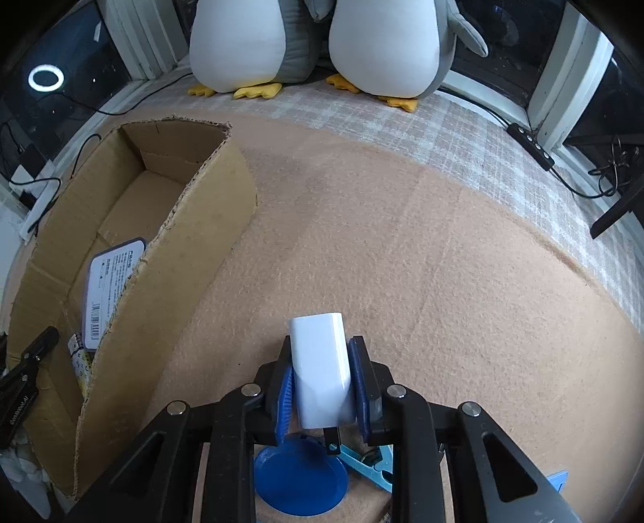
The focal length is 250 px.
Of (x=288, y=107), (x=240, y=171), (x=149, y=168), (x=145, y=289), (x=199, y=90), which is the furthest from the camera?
(x=199, y=90)

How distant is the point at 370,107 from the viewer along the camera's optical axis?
202mm

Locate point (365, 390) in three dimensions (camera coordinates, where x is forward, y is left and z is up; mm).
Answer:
(75, -14, -37)

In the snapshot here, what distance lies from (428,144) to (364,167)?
2.84 inches

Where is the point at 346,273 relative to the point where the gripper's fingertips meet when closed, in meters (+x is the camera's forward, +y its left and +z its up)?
(0.013, -0.012, 0.040)

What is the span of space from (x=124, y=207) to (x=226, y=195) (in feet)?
0.482

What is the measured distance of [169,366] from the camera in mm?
127

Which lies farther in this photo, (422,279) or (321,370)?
(422,279)

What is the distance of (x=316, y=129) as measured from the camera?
0.187 metres

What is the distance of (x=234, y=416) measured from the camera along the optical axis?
61 mm

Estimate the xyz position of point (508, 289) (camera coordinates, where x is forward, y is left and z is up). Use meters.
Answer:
(0.133, -0.124, -0.007)

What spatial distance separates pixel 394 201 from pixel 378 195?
1.1 cm

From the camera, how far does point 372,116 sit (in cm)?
19.6

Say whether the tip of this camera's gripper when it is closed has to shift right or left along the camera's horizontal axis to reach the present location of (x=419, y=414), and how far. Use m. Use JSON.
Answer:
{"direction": "right", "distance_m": 0.027}

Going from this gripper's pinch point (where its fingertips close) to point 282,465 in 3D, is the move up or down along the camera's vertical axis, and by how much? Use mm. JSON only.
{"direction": "down", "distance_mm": 55}

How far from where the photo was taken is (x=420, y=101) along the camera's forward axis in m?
0.209

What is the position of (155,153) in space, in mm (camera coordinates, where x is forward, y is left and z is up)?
(155, 143, 107)

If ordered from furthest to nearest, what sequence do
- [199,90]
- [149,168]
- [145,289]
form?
1. [199,90]
2. [149,168]
3. [145,289]

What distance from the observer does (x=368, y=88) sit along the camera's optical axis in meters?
0.192

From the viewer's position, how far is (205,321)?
136mm

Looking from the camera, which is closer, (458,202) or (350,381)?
(350,381)

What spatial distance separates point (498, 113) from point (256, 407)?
36.6 cm

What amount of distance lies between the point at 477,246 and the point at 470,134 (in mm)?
141

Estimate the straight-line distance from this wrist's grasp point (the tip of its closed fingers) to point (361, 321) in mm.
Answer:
24

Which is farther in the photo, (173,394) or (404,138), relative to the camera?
(404,138)

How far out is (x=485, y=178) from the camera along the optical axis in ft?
0.547

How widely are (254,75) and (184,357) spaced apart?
28.4 centimetres
